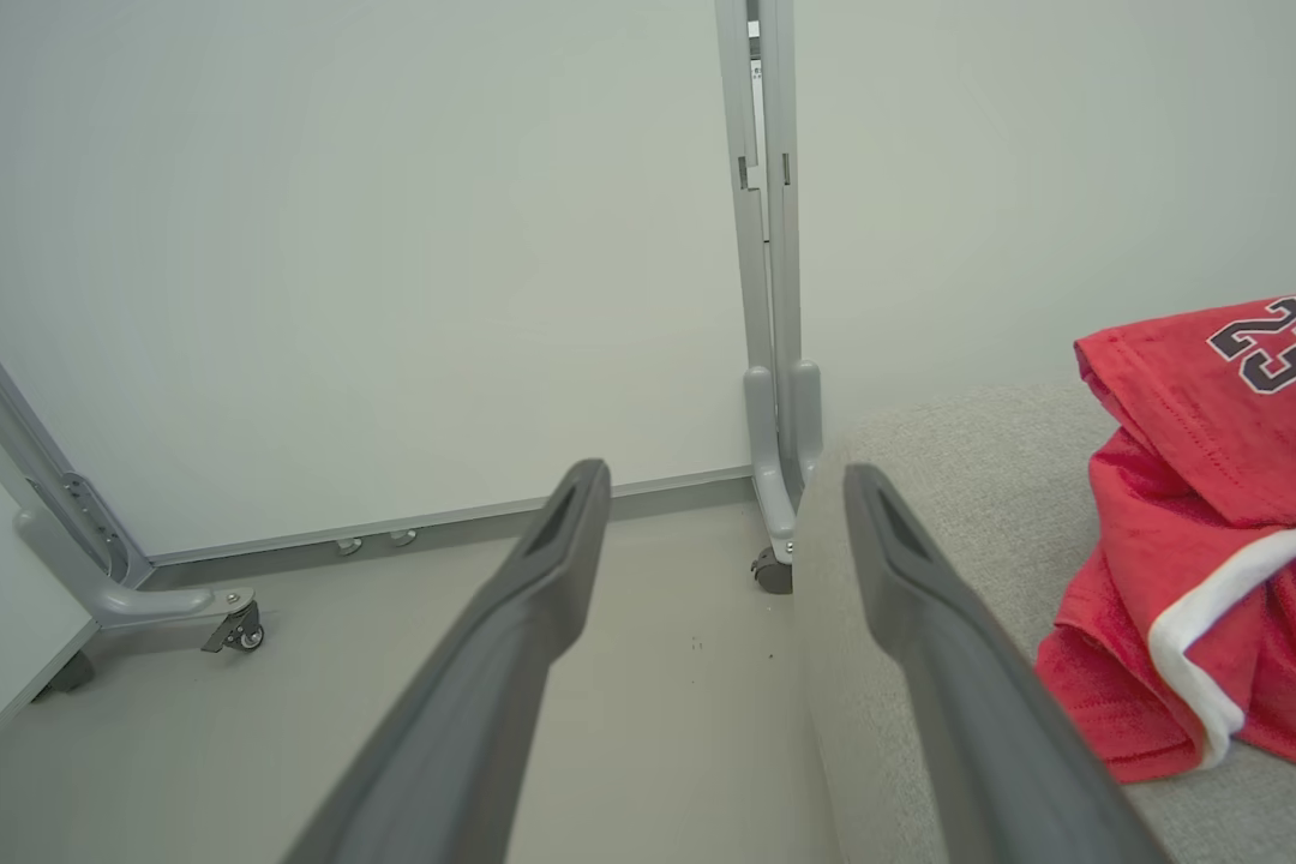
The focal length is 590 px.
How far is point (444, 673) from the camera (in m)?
0.066
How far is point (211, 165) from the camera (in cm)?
62.4
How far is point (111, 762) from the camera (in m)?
0.658
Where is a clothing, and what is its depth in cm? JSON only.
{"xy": [1266, 503], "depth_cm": 19.9}
